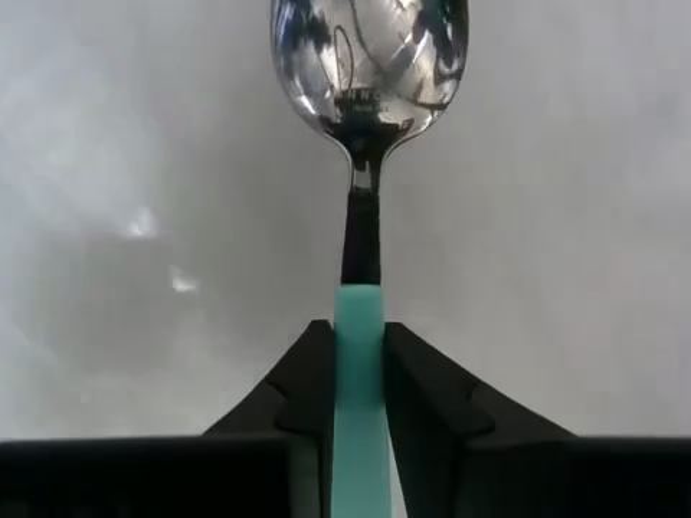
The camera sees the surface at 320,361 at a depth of 8.3 centimeters.
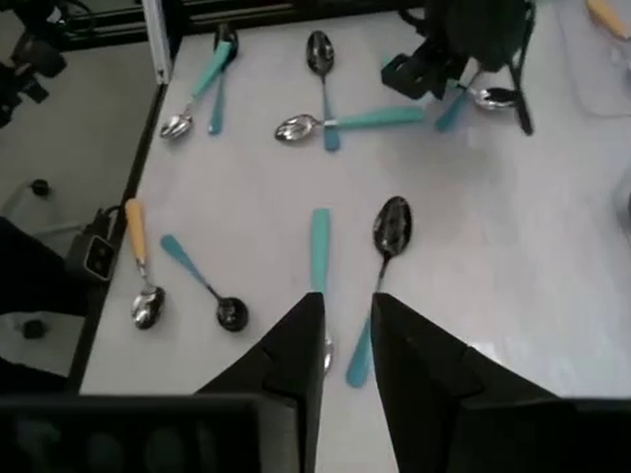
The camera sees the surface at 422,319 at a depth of 8.7 centimeters.
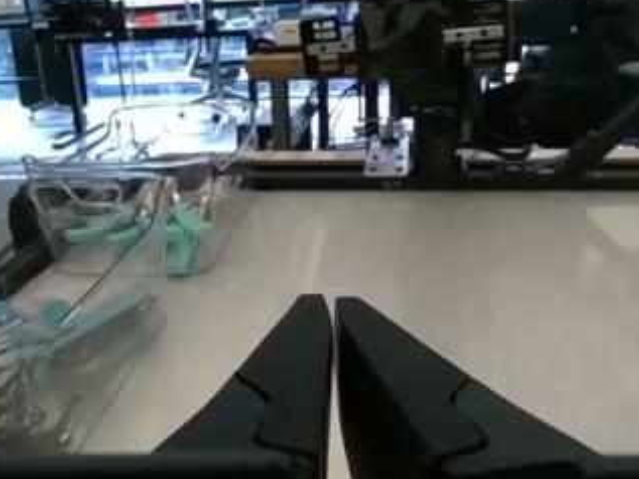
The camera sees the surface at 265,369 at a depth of 7.8 centimeters.
